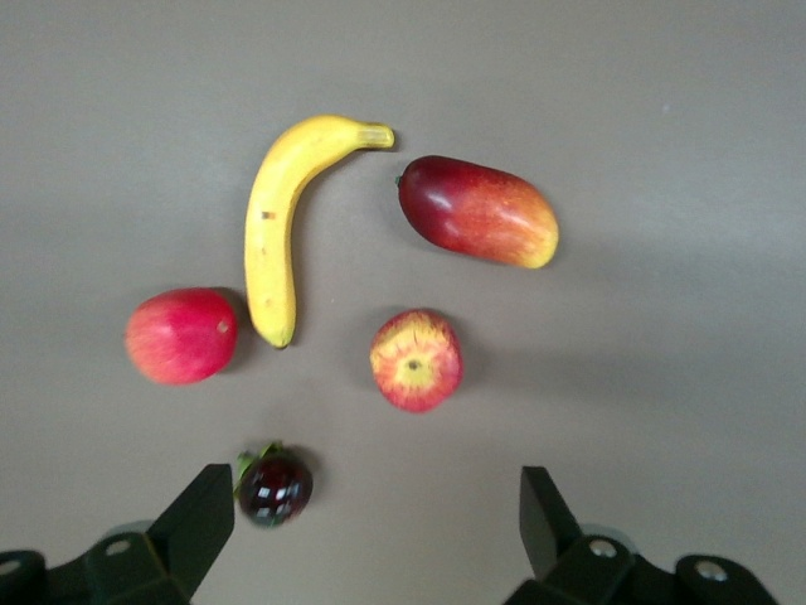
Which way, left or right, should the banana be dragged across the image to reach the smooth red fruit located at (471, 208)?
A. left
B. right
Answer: B
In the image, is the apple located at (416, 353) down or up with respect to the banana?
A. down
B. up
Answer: A
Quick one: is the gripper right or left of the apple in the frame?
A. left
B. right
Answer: A
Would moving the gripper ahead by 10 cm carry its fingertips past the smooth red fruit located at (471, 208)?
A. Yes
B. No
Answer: B
